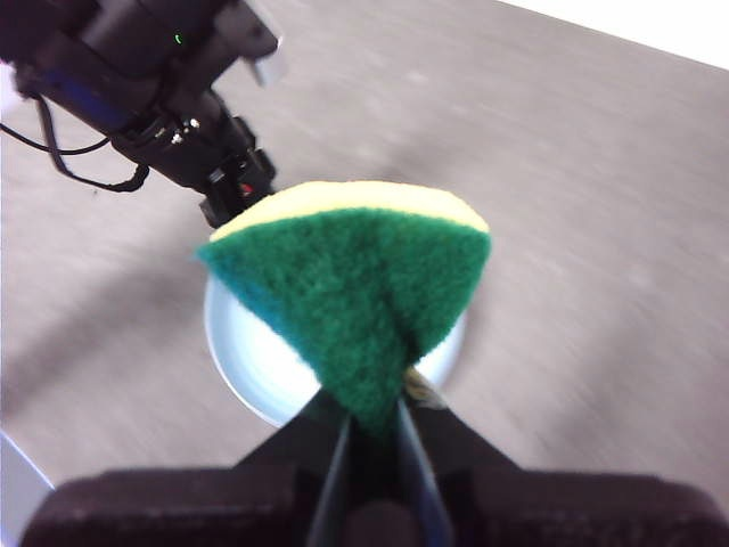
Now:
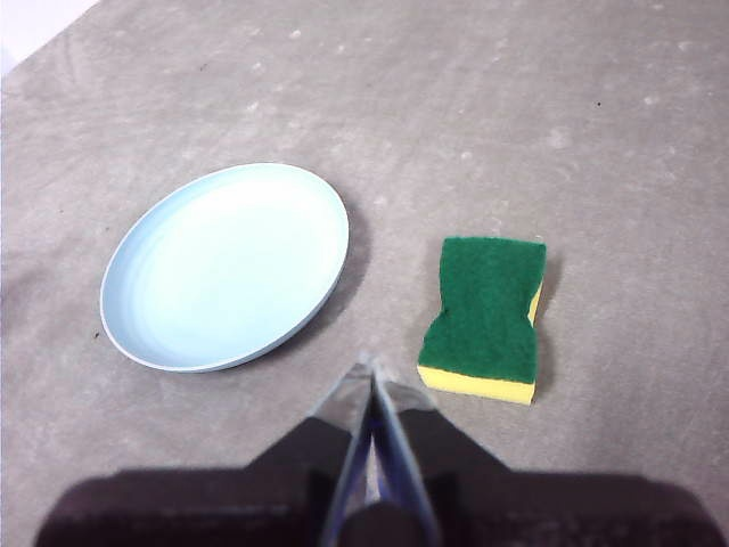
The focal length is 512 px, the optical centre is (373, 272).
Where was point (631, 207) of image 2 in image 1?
[698, 368]
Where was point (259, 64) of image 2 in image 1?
[377, 100]
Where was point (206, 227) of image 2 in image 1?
hidden
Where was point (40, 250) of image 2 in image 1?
[157, 247]
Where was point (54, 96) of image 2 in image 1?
hidden
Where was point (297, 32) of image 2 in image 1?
[418, 74]
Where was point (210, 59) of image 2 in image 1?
[330, 79]
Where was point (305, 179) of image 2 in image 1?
hidden
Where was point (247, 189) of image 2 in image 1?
hidden
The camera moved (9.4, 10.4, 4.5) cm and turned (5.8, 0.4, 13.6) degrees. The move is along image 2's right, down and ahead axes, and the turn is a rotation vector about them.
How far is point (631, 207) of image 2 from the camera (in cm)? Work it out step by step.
In image 1: (698, 368)
Lens distortion: small
With the camera's turn undone = (698, 368) rotated by (-5.8, -0.4, -13.6) degrees = (718, 341)
Parallax in y = 341 - 207 = 134 px
Pixels from centre = 341 - 272 = 69 px
Depth = (focal length · move down - pixels from centre · move ahead) / parallax = (512 · 10.4 - 69 · 4.5) / 134 = (5324.8 - 310.5) / 134 = 5014.3 / 134 = 37.4 cm
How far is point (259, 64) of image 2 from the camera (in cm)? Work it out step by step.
In image 1: (377, 100)
Lens distortion: small
With the camera's turn undone = (377, 100) rotated by (-5.8, -0.4, -13.6) degrees = (340, 160)
Parallax in y = 160 - 64 = 96 px
Pixels from centre = 160 - 272 = -112 px
Depth = (focal length · move down - pixels from centre · move ahead) / parallax = (512 · 10.4 - (-112) · 4.5) / 96 = (5324.8 - (-504)) / 96 = 5828.8 / 96 = 60.7 cm
